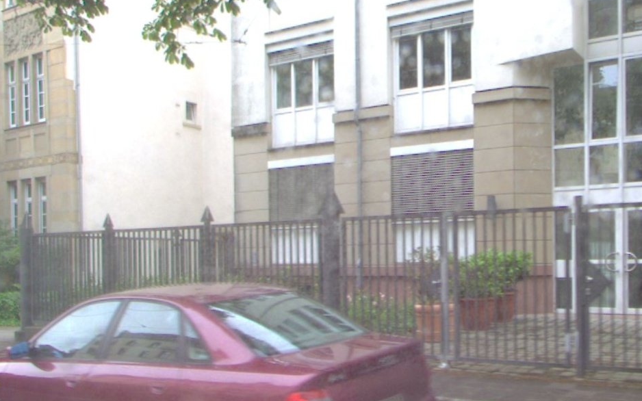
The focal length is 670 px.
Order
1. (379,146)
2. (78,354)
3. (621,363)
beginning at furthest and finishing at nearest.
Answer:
(379,146) > (621,363) > (78,354)

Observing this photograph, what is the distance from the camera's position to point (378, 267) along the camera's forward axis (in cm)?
1588

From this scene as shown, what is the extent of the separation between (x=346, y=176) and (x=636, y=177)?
7013 mm

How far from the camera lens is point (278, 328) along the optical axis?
5.00 m

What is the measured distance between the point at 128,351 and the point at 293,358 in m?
1.49

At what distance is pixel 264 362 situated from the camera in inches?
159

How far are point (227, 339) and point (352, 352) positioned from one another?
780 mm

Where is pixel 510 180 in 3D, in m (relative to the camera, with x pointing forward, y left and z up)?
(14.14, -4.08, 0.43)

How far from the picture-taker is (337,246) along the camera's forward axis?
378 inches

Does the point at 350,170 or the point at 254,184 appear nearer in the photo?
the point at 350,170

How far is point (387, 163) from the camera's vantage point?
16057 mm

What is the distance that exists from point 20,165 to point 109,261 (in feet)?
46.8

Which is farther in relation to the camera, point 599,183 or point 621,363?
point 599,183

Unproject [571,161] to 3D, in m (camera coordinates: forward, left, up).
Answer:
(14.72, -5.67, 0.86)

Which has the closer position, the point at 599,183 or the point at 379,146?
the point at 599,183

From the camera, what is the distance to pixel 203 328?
4371 millimetres

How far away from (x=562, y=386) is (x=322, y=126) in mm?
11422

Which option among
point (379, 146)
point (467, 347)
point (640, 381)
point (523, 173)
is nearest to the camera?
point (640, 381)

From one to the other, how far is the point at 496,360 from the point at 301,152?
10.4 m

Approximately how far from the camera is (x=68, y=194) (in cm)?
2341

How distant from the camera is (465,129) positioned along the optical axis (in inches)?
587

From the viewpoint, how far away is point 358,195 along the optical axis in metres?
16.4

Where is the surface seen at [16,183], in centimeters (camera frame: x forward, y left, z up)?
(2555, 1067, 52)
